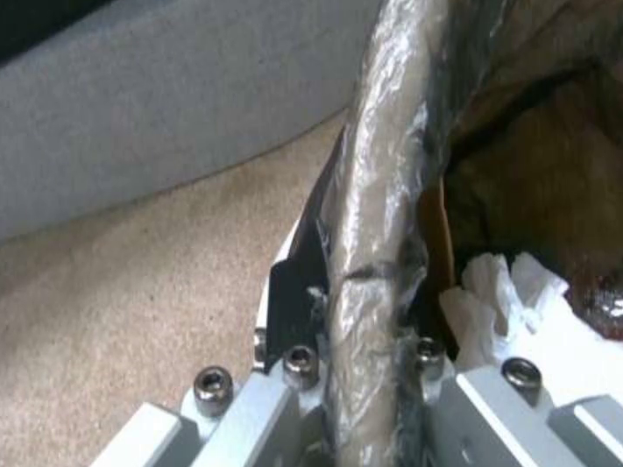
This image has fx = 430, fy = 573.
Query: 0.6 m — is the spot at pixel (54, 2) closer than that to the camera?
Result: Yes.
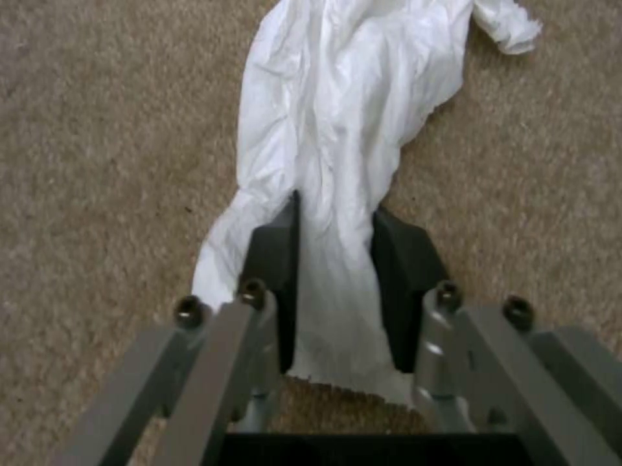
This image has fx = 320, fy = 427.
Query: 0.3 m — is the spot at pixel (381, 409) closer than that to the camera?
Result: Yes.
